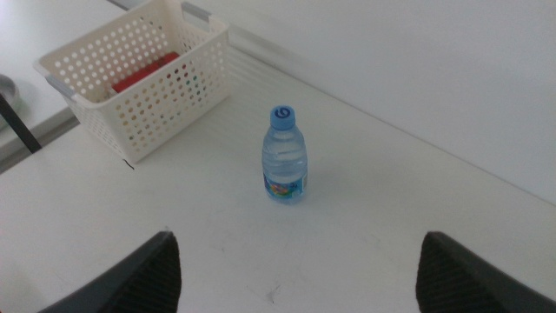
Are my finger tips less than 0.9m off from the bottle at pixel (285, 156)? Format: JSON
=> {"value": true}
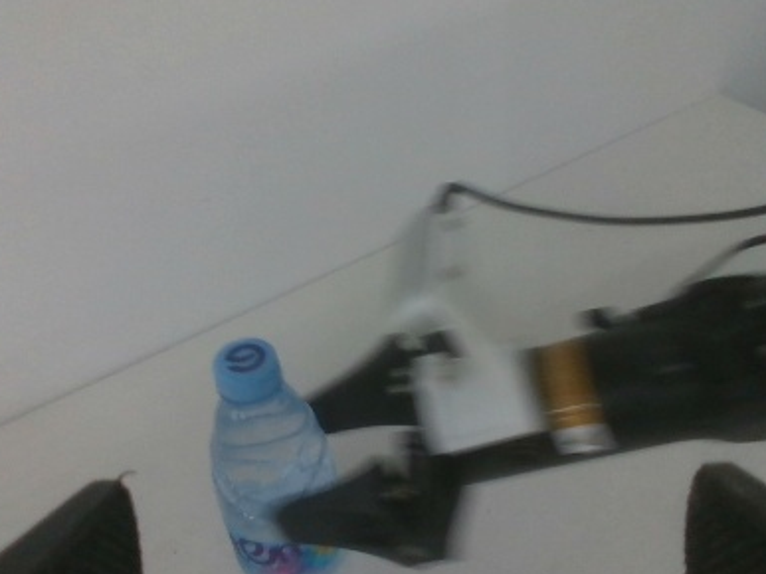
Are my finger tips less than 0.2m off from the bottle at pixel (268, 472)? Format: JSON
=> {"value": false}
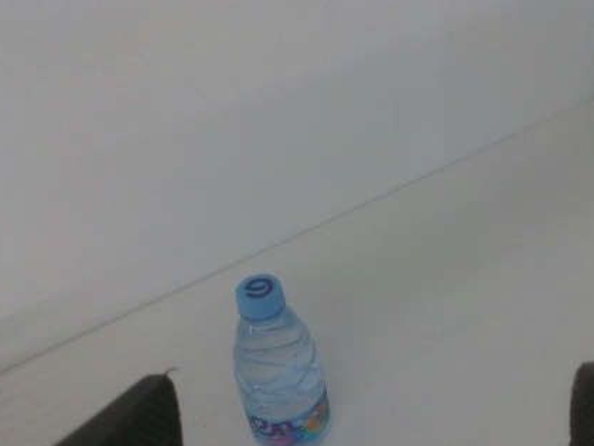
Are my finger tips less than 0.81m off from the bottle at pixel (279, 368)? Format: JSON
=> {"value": true}
